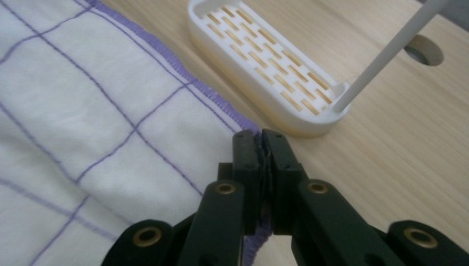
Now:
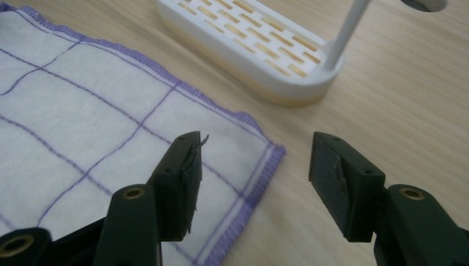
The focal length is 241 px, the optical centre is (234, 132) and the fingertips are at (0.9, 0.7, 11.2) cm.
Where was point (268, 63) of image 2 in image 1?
[283, 96]
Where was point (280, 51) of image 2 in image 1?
[295, 85]
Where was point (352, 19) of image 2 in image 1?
[372, 70]
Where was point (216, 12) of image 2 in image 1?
[242, 38]
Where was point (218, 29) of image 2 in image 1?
[242, 55]
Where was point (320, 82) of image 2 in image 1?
[328, 122]
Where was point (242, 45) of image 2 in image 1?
[263, 76]
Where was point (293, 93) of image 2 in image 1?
[303, 127]
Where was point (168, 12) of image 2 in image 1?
[198, 31]
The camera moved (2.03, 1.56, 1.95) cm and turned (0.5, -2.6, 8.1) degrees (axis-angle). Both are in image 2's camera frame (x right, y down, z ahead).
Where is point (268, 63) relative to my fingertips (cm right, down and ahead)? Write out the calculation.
In image 1: (283, 96)
Lens distortion: small
With the camera's turn undone = (283, 96) rotated by (-0.5, 2.6, -8.1) degrees = (289, 90)
Parallax in y = 90 - 63 = 27 px
Pixels from centre = 90 - 132 = -42 px
Depth = (focal length × move down - pixels from centre × move ahead) / parallax = (241 × 1.56 - (-42) × 1.95) / 27 = (375.96 - (-81.9)) / 27 = 457.86 / 27 = 17.0 cm
Right of the camera = (x - centre x) × depth / focal length = (268 - 234) × 17.0 / 241 = 2.4 cm
Down from the camera = (y - centre y) × depth / focal length = (63 - 132) × 17.0 / 241 = -4.9 cm
Offset = (right, down, depth) - fingertips = (2.4, -4.9, 17.0) - (0.9, 0.7, 11.2) = (1.5, -5.6, 5.8) cm
Between the fingers? no
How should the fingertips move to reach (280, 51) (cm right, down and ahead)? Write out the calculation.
In image 1: (295, 85)
Lens distortion: small
With the camera's turn undone = (295, 85) rotated by (-0.5, 2.6, -8.1) degrees = (299, 78)
Parallax in y = 78 - 51 = 27 px
Pixels from centre = 78 - 132 = -54 px
Depth = (focal length × move down - pixels from centre × move ahead) / parallax = (241 × 1.56 - (-54) × 1.95) / 27 = (375.96 - (-105.3)) / 27 = 481.26 / 27 = 17.8 cm
Right of the camera = (x - centre x) × depth / focal length = (280 - 234) × 17.8 / 241 = 3.4 cm
Down from the camera = (y - centre y) × depth / focal length = (51 - 132) × 17.8 / 241 = -6.0 cm
Offset = (right, down, depth) - fingertips = (3.4, -6.0, 17.8) - (0.9, 0.7, 11.2) = (2.5, -6.7, 6.6) cm
Between the fingers? no
